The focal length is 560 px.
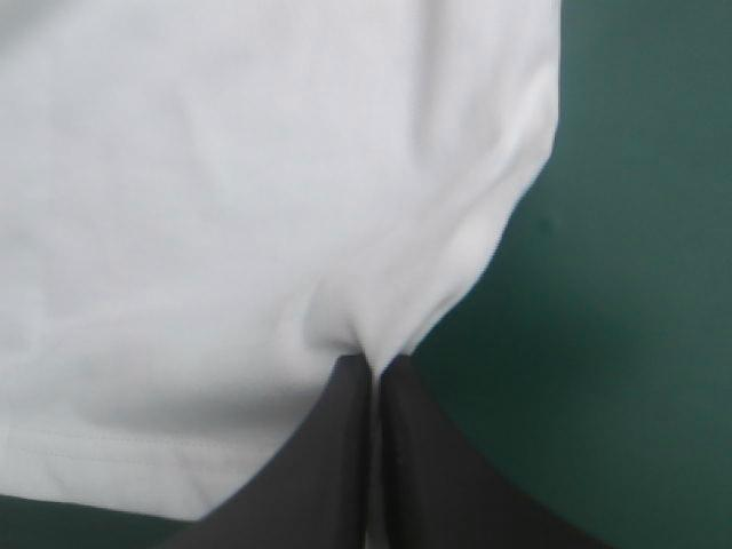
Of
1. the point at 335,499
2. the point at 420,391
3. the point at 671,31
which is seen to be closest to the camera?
the point at 335,499

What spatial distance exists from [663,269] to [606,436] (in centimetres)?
5.1

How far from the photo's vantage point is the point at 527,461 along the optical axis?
17.3 cm

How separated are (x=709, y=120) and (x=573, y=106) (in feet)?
0.117

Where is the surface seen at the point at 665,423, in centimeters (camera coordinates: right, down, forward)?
(8.6, 5.1, 16.4)

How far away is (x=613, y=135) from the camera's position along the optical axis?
6.36 inches

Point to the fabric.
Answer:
(378, 310)

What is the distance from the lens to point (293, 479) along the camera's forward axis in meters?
0.074

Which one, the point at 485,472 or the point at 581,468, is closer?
the point at 485,472

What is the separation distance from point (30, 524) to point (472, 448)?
192 mm

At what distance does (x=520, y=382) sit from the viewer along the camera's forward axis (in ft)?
0.560

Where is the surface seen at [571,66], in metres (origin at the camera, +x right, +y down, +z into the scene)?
(0.059, -0.052, 0.162)

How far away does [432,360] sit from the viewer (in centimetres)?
17.6

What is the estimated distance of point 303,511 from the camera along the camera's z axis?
6.6 cm

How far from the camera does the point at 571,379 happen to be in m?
0.168

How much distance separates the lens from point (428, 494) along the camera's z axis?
7.0 cm

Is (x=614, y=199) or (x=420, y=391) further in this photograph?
(x=614, y=199)

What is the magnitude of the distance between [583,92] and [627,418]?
9.5 cm
